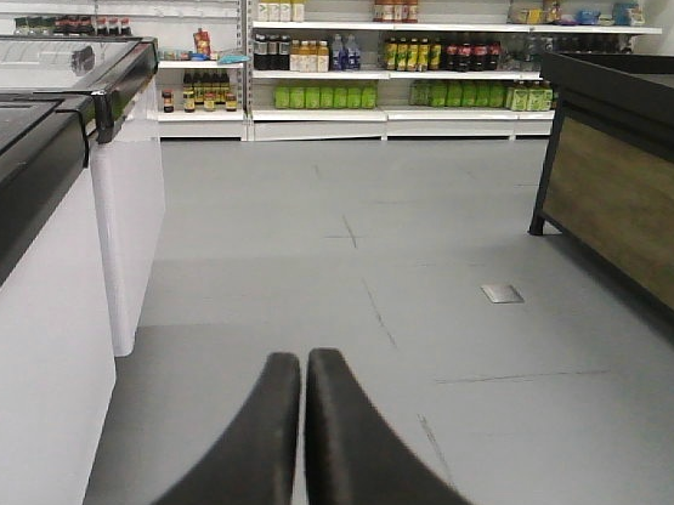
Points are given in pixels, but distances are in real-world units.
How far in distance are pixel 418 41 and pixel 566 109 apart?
1.828 m

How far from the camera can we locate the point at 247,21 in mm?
3770

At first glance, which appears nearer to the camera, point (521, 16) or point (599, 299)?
point (599, 299)

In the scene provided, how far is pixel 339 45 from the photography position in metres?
3.799

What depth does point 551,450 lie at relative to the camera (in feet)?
4.759

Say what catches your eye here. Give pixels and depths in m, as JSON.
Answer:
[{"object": "grey floor", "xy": [417, 255], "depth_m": 2.379}]

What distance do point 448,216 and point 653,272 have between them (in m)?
1.002

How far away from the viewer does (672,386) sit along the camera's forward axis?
1709mm

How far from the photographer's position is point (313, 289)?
2083mm

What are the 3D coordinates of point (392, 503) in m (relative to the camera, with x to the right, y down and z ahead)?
(0.006, 0.028, 0.069)

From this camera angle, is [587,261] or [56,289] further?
[587,261]

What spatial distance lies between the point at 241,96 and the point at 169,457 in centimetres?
302.1

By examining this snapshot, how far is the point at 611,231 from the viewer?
6.948 ft

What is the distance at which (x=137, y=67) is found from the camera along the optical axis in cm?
127.8

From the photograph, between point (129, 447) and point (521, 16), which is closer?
point (129, 447)

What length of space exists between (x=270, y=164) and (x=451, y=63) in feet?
4.938

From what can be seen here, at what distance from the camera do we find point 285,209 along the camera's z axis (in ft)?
9.082

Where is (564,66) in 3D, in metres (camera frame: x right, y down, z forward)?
(0.816, -0.673, 2.212)
